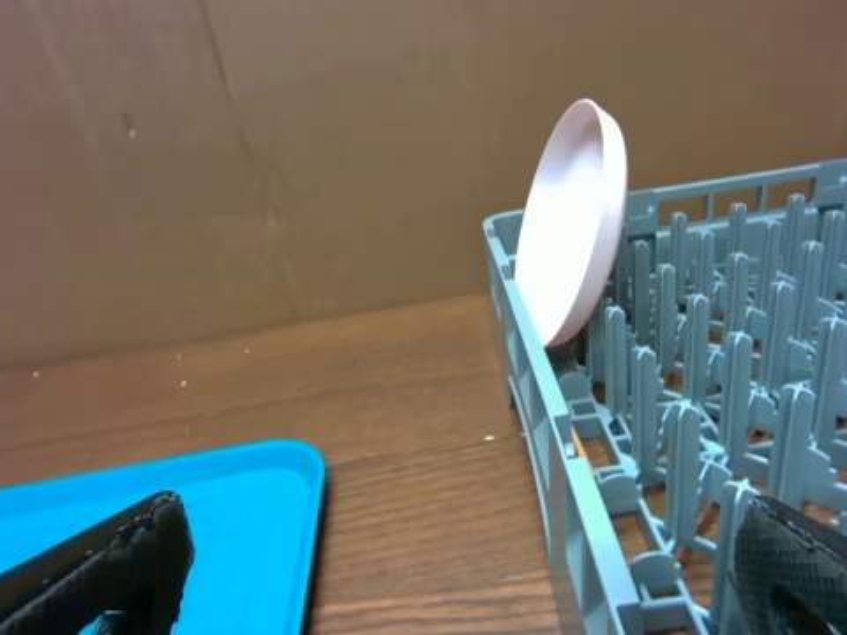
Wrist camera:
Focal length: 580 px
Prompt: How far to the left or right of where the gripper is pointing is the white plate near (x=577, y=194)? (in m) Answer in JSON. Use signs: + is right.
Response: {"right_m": 0.090}

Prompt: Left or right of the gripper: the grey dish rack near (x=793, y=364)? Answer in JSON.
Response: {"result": "right"}

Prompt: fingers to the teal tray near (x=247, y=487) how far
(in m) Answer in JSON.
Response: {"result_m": 0.344}

